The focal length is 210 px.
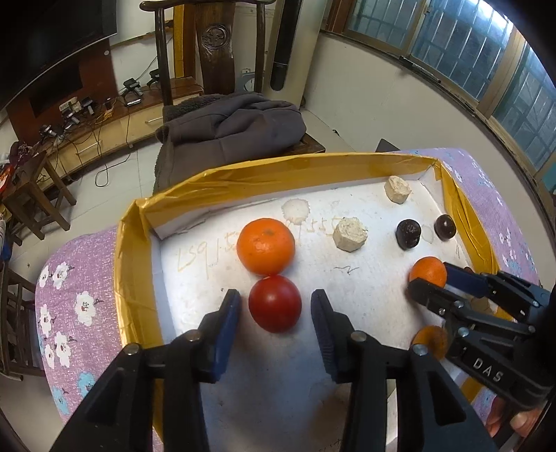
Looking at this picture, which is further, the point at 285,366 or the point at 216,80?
the point at 216,80

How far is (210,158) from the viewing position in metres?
0.478

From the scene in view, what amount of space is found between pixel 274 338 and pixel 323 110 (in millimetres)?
1901

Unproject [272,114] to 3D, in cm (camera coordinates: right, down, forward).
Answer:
(-0.6, -40.3, 60.4)

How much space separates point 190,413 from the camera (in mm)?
41

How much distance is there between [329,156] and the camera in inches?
5.53

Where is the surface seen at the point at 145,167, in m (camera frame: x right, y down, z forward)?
(-0.800, -0.450, 1.099)

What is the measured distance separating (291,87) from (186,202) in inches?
69.15

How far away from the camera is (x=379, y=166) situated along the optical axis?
171 millimetres

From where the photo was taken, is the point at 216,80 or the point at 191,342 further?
the point at 216,80

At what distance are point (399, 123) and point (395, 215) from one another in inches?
51.32

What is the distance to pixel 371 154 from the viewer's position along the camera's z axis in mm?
154

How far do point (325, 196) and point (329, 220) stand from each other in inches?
0.93

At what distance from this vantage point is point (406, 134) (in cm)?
103.4

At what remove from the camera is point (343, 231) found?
142 millimetres

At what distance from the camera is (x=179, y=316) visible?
0.374ft

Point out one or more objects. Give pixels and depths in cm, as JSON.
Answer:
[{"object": "yellow-taped tray", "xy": [136, 243], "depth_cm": 10.0}, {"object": "smaller orange", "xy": [428, 270], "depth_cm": 13.2}, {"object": "large orange", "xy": [266, 246], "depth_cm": 11.4}, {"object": "red tomato", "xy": [275, 303], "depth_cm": 10.3}]

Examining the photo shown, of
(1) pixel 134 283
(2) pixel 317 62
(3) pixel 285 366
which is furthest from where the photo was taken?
(2) pixel 317 62
